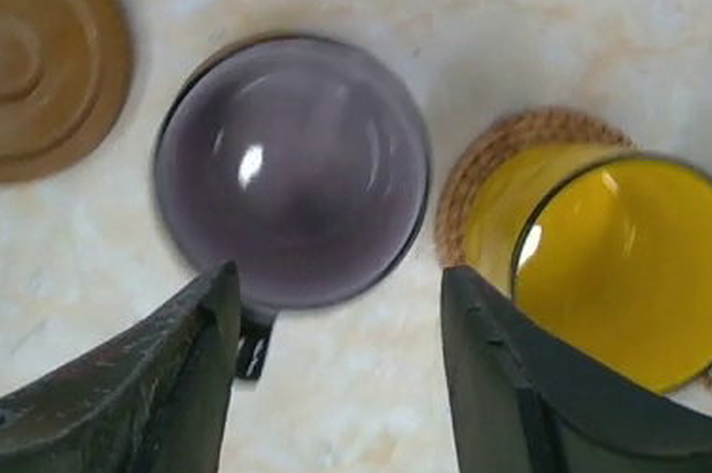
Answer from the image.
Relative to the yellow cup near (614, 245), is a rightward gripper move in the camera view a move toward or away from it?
Toward
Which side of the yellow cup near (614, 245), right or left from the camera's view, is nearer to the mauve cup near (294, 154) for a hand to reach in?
Left
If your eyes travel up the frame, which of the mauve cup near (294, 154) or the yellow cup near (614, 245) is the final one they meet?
The mauve cup
